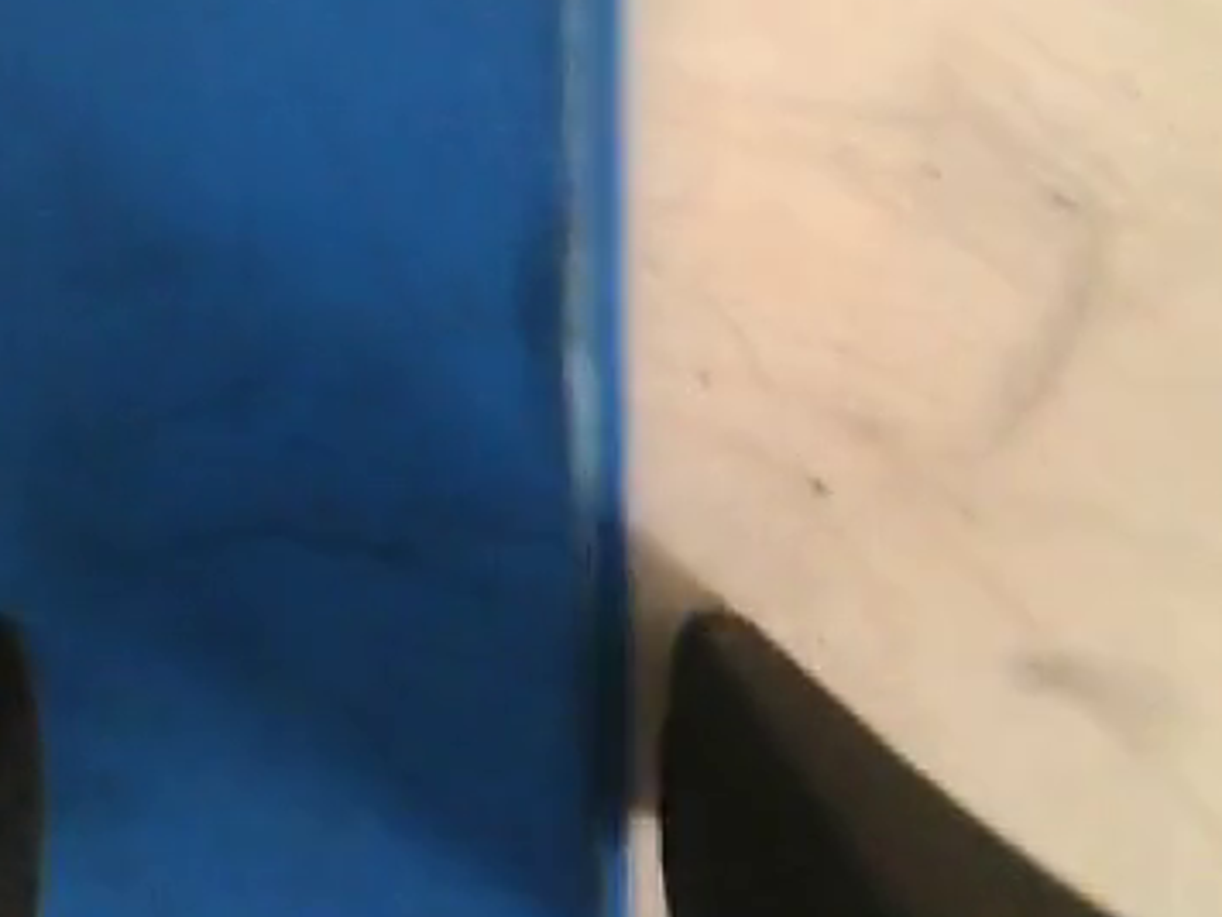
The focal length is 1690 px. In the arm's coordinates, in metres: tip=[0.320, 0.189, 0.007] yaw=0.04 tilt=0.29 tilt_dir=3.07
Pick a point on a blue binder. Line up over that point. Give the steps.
Blue binder: at (125, 496)
Where the gripper would land: (356, 729)
Offset right in the image: about -0.017 m
Offset up in the image: about 0.016 m
Image right, in the arm's axes = (cos(yaw), sin(yaw)) = (cos(0.04), sin(0.04)) = (0.999, 0.040)
Image up, in the arm's axes = (-sin(yaw), cos(yaw)) = (-0.040, 0.999)
Move = offset right * image right + offset up * image up = -0.017 * (0.999, 0.040) + 0.016 * (-0.040, 0.999) = (-0.018, 0.015) m
New position = tip + move = (0.320, 0.189) + (-0.018, 0.015) = (0.302, 0.204) m
Length of the move = sqrt((-0.018)^2 + 0.015^2) = 0.023 m
Lined up before the move (within 0.02 m)? 0.023 >= 0.02, so no
